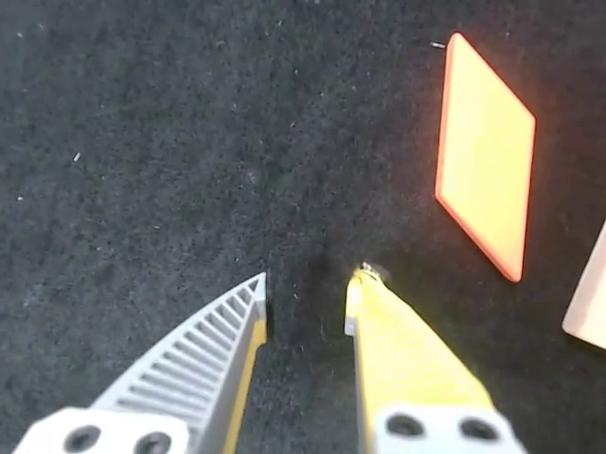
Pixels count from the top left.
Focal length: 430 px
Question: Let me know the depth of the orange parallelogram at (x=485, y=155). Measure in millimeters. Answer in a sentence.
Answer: Judging by eye, the orange parallelogram at (x=485, y=155) is 125 mm from the camera.

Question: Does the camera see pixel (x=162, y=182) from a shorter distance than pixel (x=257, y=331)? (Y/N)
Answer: N

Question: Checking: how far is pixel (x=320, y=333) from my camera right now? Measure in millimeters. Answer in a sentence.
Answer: From where the picture was taken, pixel (x=320, y=333) is about 137 mm away.

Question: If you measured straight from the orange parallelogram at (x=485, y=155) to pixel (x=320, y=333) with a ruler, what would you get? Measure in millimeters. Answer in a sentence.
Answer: The actual distance between the orange parallelogram at (x=485, y=155) and pixel (x=320, y=333) is close to 73 mm.

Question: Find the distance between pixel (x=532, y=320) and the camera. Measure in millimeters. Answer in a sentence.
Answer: Pixel (x=532, y=320) is at a depth of 132 mm.

